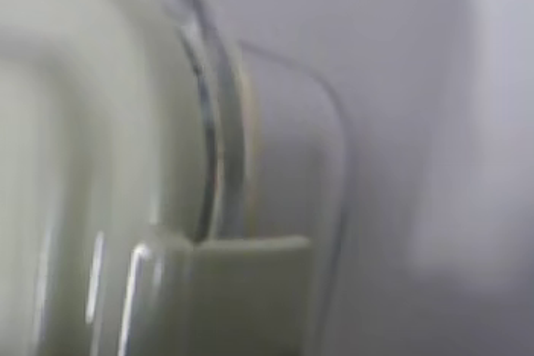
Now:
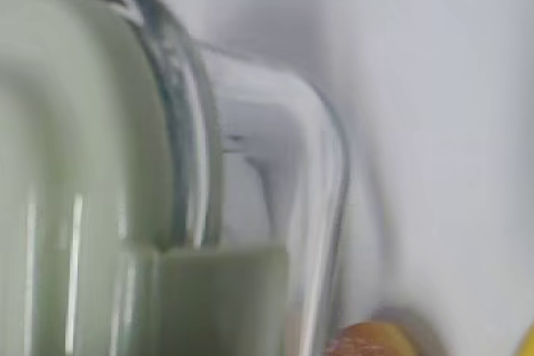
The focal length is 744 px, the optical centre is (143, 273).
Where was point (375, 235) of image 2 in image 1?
out of view
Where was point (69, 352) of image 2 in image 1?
moved
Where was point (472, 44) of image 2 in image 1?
out of view
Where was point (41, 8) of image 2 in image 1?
moved
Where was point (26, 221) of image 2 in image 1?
moved
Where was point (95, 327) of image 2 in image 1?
moved
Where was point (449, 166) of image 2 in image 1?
out of view
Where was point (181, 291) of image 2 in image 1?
moved
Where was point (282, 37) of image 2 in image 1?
out of view
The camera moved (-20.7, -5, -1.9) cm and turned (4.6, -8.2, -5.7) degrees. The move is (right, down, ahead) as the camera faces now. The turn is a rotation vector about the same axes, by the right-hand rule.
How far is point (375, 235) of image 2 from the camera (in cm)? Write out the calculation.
Match in image 1: out of view, so can't triangulate
Depth ~ 39.0 cm
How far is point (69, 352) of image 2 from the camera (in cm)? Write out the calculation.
Match in image 1: it moved, so can't triangulate
Depth ~ 9.8 cm
